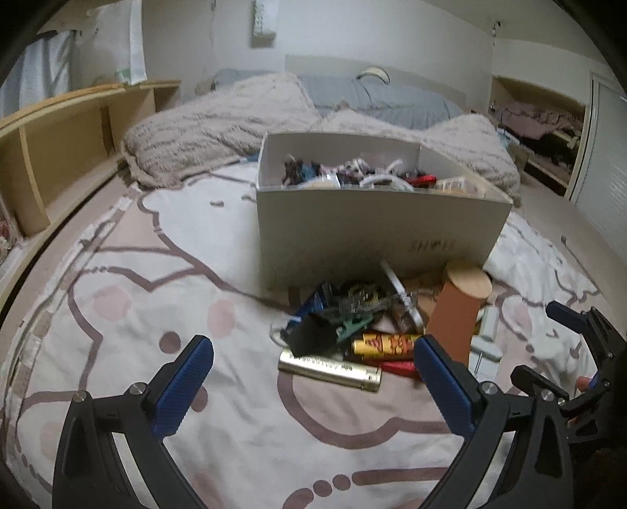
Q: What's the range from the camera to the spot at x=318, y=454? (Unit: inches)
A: 4.9 inches
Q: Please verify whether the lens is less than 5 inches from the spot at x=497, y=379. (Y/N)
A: N
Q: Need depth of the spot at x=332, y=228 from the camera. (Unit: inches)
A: 8.2 inches
